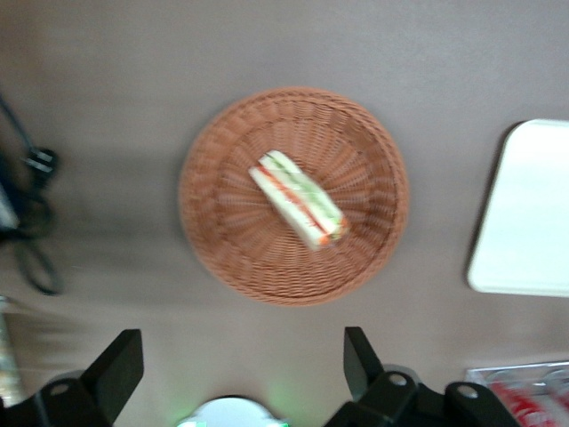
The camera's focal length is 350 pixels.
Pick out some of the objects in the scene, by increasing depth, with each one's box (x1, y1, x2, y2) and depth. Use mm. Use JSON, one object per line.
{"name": "sandwich", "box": [249, 150, 349, 250], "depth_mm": 407}
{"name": "round wicker basket", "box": [179, 87, 408, 306], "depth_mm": 501}
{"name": "white rectangular tray", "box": [468, 119, 569, 297], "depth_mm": 528}
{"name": "red soda can", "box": [487, 371, 560, 427], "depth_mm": 603}
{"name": "clear plastic container", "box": [466, 361, 569, 427], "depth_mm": 615}

